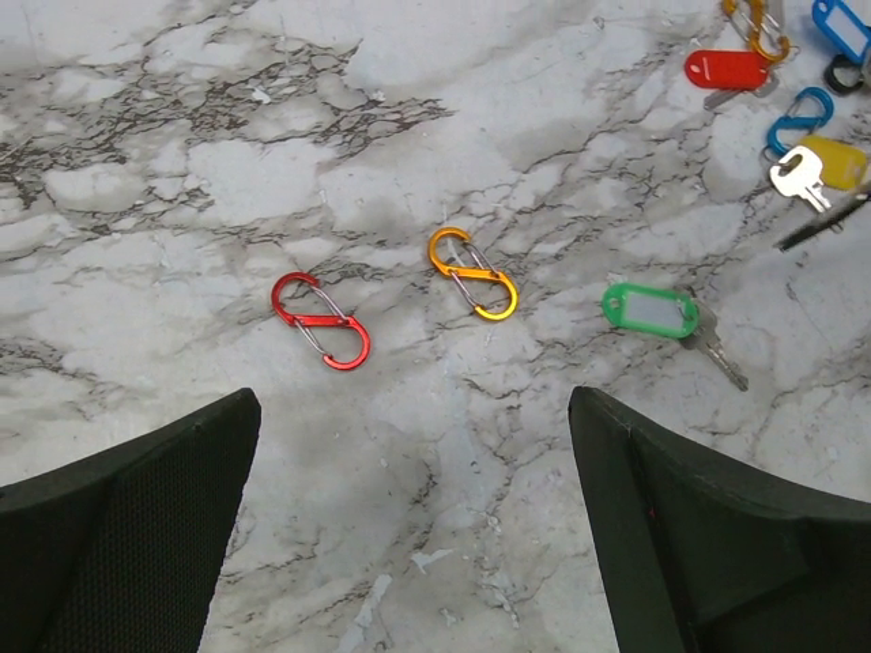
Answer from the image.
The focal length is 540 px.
**Robot gripper question: is the blue tag near (851, 34) more than 60 centimeters from the fingertips in a straight line?**
nope

**Answer down or up: on screen, which way is the blue tag near (851, 34) from the yellow tag near (845, 163)?**
up

**Pick the orange S-shaped metal clip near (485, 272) as your reference: is the blue tag near (851, 34) to the left or to the right in the frame?**
right

**Across the image, toward the orange S-shaped metal clip, which way does the yellow tag near (845, 163) need to go? Left or right?**
left

**Direction in the image for moving the yellow tag near (845, 163) to the orange S-shaped metal clip? Answer up or down.**
down

